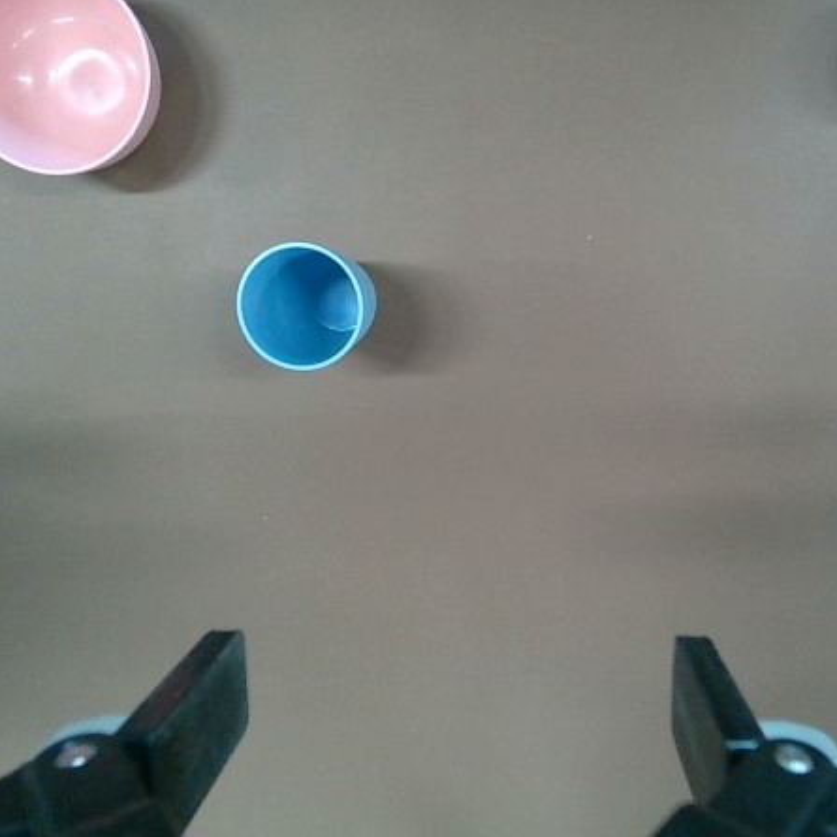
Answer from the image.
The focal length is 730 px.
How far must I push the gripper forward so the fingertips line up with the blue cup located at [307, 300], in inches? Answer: 15.5
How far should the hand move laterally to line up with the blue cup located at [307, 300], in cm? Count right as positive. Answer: -14.0
